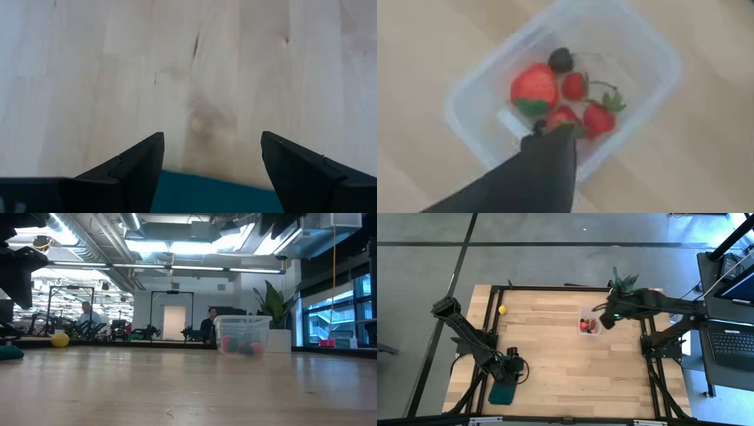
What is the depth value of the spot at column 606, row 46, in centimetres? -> ~41.6 cm
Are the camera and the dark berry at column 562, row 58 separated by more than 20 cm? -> Yes
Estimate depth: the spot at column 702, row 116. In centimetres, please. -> ~40.4 cm
